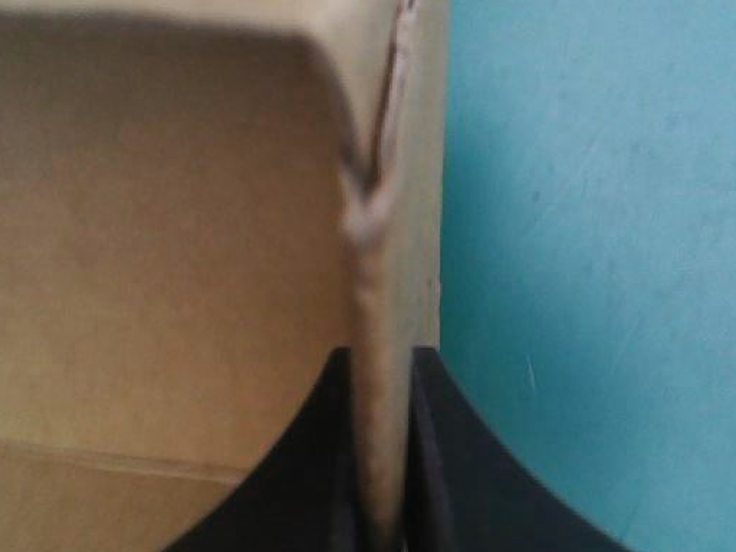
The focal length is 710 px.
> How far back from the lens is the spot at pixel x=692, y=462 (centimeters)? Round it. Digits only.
22
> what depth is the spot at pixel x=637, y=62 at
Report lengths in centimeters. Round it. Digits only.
22
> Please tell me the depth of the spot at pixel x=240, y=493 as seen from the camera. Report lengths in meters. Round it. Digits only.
0.08
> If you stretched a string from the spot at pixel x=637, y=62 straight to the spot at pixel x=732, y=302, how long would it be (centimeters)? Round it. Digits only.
8
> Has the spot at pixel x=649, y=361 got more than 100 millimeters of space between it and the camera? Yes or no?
yes
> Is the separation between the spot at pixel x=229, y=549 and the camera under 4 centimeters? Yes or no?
no
